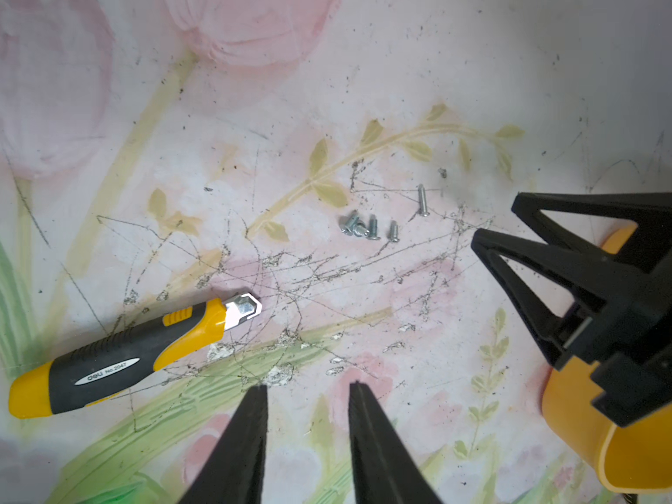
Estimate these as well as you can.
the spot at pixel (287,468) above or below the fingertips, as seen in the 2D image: below
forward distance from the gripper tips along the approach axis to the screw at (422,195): 17 centimetres
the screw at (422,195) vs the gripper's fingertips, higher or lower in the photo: higher
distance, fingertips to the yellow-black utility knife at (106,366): 16 centimetres
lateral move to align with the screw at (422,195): right: 9 centimetres
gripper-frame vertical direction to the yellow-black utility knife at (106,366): down
